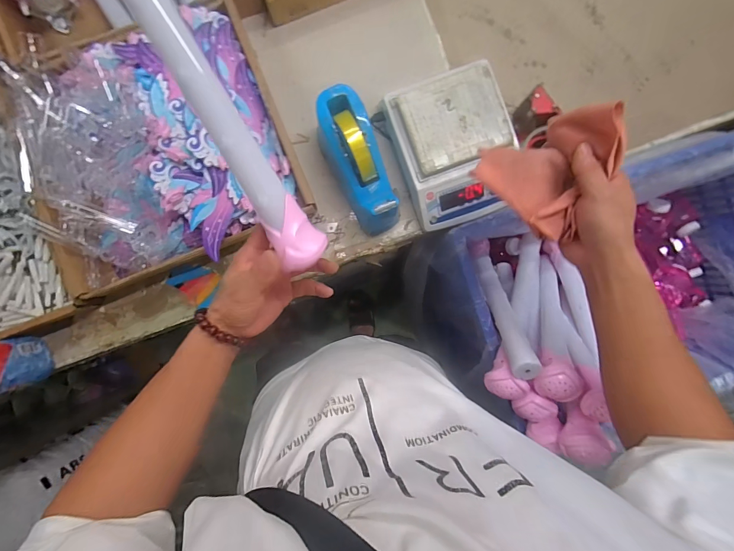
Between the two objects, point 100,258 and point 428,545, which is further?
point 100,258

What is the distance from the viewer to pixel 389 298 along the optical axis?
1337 millimetres

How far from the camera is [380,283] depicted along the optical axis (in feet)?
4.28

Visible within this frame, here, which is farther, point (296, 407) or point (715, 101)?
point (715, 101)

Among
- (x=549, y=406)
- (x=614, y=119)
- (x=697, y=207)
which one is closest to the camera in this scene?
(x=614, y=119)

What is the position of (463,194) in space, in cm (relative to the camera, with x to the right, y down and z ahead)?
(15.5, -12.9, 54.0)

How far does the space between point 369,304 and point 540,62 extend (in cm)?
92.2

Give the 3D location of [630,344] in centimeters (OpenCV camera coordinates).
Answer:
(25.1, 6.6, 32.2)

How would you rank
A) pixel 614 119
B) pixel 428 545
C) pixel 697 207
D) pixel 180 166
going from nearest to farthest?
pixel 428 545 → pixel 614 119 → pixel 180 166 → pixel 697 207

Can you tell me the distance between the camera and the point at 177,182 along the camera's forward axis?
19.45 inches

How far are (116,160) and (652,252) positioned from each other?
97.1 centimetres

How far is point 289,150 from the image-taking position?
0.52 metres

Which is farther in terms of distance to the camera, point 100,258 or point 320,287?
point 100,258

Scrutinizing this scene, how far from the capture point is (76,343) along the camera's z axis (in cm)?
55.6

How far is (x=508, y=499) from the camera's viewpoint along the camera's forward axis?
0.22 metres

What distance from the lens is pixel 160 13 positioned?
0.23m

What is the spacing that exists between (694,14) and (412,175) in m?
0.61

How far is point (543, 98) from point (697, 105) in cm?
32.5

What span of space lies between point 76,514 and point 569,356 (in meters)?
0.54

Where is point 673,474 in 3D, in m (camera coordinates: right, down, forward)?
(0.220, 0.142, 0.241)

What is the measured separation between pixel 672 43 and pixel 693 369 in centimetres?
62.8

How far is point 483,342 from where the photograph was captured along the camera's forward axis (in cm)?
49.6

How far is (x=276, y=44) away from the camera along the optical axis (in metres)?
0.57
